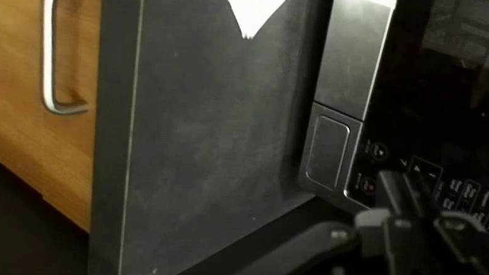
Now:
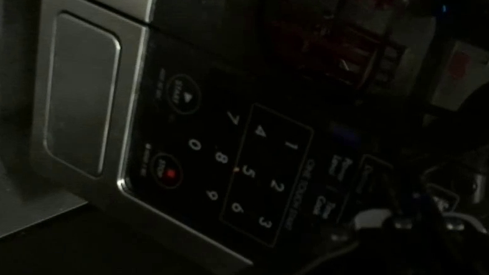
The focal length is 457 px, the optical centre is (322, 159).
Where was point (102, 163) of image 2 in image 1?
[336, 182]
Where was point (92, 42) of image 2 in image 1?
[335, 128]
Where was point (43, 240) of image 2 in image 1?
[292, 221]
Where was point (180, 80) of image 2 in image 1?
[377, 145]
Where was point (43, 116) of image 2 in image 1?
[307, 160]
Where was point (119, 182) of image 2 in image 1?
[344, 191]
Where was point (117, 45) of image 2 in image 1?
[348, 130]
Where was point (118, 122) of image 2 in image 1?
[346, 164]
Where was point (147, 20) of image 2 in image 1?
[363, 119]
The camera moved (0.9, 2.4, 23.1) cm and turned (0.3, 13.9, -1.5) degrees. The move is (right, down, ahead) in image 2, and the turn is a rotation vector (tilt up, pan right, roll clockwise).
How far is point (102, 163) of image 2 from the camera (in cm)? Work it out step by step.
Same point in image 1: (336, 182)
Lens distortion: small
Corrected for the turn = (336, 182) rotated by (-0.3, -13.9, 1.5) degrees = (223, 184)
Shift in x = 223 − 102 = 121 px
Pixels from centre = 223 − 322 = -99 px
Depth = (focal length × move right − pixels from centre × move ahead) ÷ shift = (457 × 0.9 − (-99) × 23.1) ÷ 121 = (411.3 − (-2286.9)) ÷ 121 = 2698.2 ÷ 121 = 22.3 cm
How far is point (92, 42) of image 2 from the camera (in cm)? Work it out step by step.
Same point in image 1: (335, 128)
Lens distortion: small
Corrected for the turn = (335, 128) rotated by (-0.3, -13.9, 1.5) degrees = (223, 129)
Shift in x = 223 − 92 = 131 px
Pixels from centre = 223 − 322 = -99 px
Depth = (focal length × move right − pixels from centre × move ahead) ÷ shift = (457 × 0.9 − (-99) × 23.1) ÷ 131 = (411.3 − (-2286.9)) ÷ 131 = 2698.2 ÷ 131 = 20.6 cm
